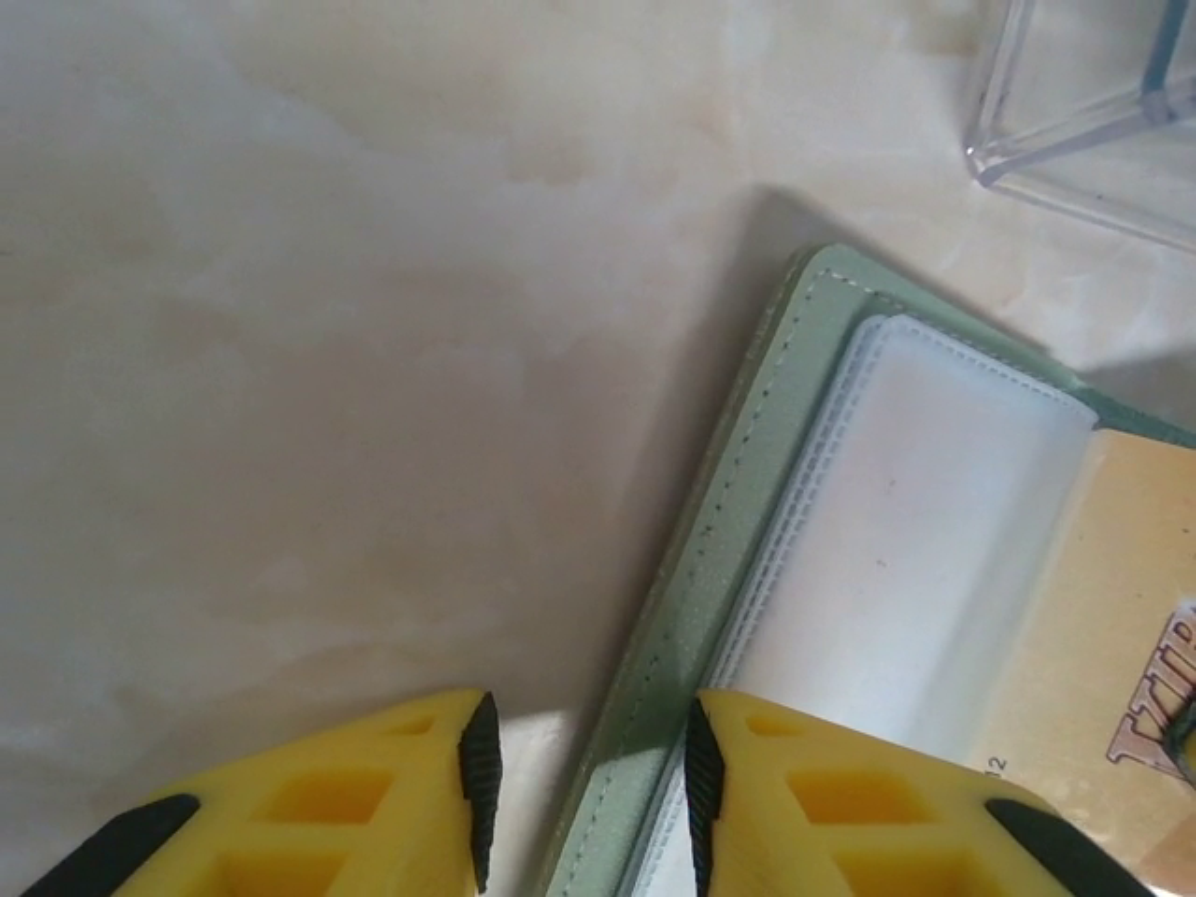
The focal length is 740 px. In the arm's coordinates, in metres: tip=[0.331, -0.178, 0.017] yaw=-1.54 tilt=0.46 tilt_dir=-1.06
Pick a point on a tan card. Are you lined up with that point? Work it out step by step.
Tan card: pixel (1122, 617)
Going straight down, the gripper lands at: (578, 704)
Gap right in the picture ≈ 0.084 m
Gap up in the picture ≈ 0.004 m
Picture right, in the arm's axes = (cos(yaw), sin(yaw)) = (cos(-1.54), sin(-1.54)) = (0.031, -1.000)
Picture up, in the arm's axes = (-sin(yaw), cos(yaw)) = (1.000, 0.031)
Move = gap right × picture right + gap up × picture up = 0.084 × (0.031, -1.000) + 0.004 × (1.000, 0.031) = (0.007, -0.084) m
Target = tip + move = (0.331, -0.178) + (0.007, -0.084) = (0.338, -0.262) m
Distance to move = √(0.007² + (-0.084)²) = 0.084 m
Lined up (within 0.02 m)? 0.084 ≥ 0.02, so no
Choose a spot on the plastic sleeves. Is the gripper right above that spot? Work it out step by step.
Plastic sleeves: pixel (916, 505)
Going straight down, the gripper lands at: (578, 704)
Gap right in the picture ≈ 0.051 m
Gap up in the picture ≈ 0.023 m
Picture right, in the arm's axes = (cos(yaw), sin(yaw)) = (cos(-1.54), sin(-1.54)) = (0.031, -1.000)
Picture up, in the arm's axes = (-sin(yaw), cos(yaw)) = (1.000, 0.031)
Move = gap right × picture right + gap up × picture up = 0.051 × (0.031, -1.000) + 0.023 × (1.000, 0.031) = (0.025, -0.050) m
Target = tip + move = (0.331, -0.178) + (0.025, -0.050) = (0.356, -0.228) m
Distance to move = √(0.025² + (-0.050)²) = 0.056 m
Lined up (within 0.02 m)? 0.056 ≥ 0.02, so no
